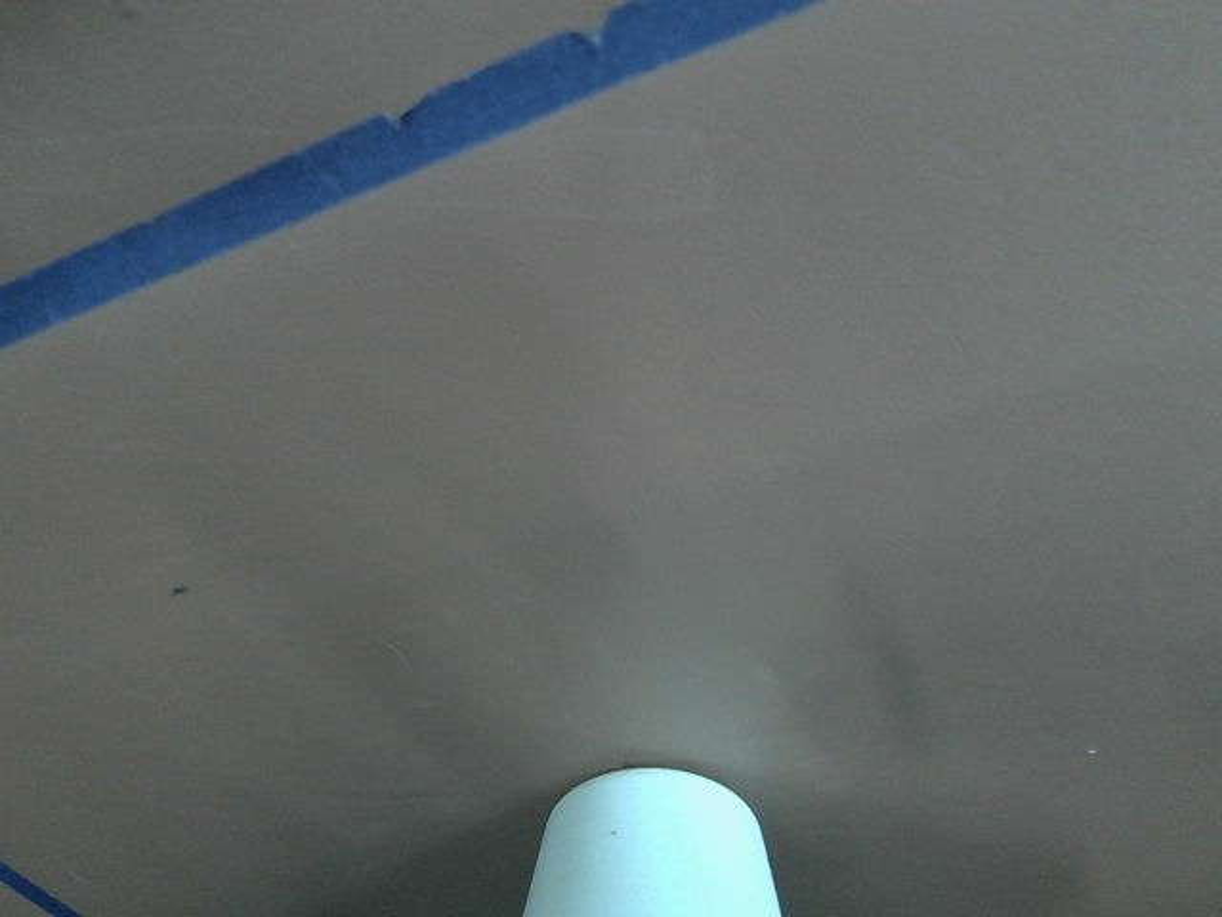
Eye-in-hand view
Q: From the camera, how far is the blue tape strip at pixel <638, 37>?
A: 12.7 cm
